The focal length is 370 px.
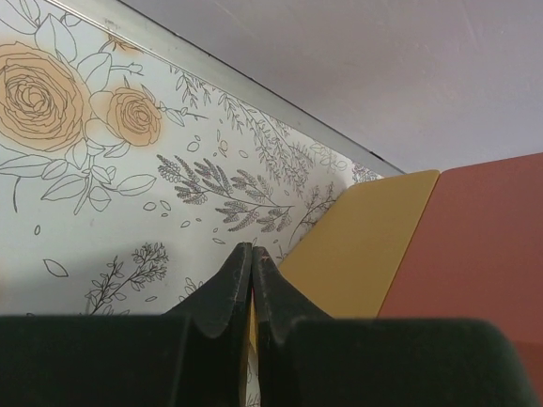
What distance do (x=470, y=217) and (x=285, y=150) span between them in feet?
0.40

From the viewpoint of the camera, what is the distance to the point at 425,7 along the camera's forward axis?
210 mm

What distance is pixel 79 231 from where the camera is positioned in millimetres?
135

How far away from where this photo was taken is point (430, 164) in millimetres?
514

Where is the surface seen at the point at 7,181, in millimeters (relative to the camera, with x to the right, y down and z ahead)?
(-88, -7, 118)

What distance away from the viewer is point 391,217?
238 millimetres

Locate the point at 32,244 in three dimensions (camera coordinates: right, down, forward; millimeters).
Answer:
(-82, 14, 121)

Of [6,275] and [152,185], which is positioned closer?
[6,275]

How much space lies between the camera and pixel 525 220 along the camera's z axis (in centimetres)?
18.2

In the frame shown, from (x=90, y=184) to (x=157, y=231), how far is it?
3.6 cm

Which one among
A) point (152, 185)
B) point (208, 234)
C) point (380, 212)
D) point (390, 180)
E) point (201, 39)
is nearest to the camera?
point (152, 185)

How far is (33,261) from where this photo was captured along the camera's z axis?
0.397 ft

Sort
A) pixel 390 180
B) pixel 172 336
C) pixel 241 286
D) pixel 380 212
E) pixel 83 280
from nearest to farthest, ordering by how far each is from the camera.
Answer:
pixel 172 336 → pixel 241 286 → pixel 83 280 → pixel 380 212 → pixel 390 180

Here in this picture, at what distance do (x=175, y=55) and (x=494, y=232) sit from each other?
0.19m

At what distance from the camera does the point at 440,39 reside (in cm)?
24.2

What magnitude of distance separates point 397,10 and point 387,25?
13 mm

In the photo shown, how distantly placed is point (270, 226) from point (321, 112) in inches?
5.47

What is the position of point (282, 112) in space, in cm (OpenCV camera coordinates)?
(0.8, -7.1, 29.1)

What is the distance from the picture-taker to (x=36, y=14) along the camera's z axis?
0.431 feet

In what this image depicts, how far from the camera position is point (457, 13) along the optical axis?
217 mm

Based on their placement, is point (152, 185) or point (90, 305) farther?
point (152, 185)

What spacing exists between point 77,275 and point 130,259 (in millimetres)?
23

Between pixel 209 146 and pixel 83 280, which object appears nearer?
pixel 83 280
